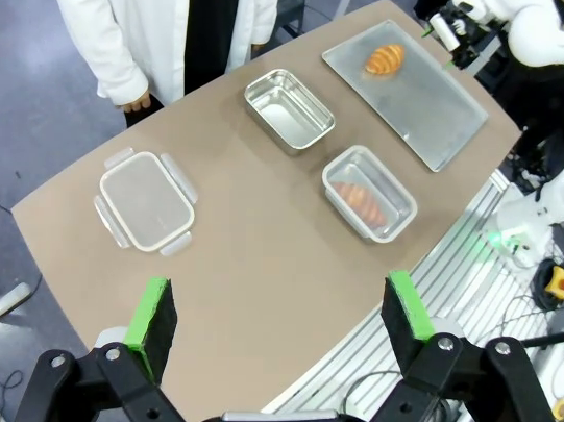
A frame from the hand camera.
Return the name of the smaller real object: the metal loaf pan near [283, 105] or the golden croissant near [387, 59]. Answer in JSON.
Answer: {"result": "golden croissant"}
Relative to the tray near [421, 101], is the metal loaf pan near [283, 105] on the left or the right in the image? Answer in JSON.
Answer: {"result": "left"}
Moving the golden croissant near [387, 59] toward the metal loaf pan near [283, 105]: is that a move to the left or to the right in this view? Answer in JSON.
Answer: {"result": "left"}
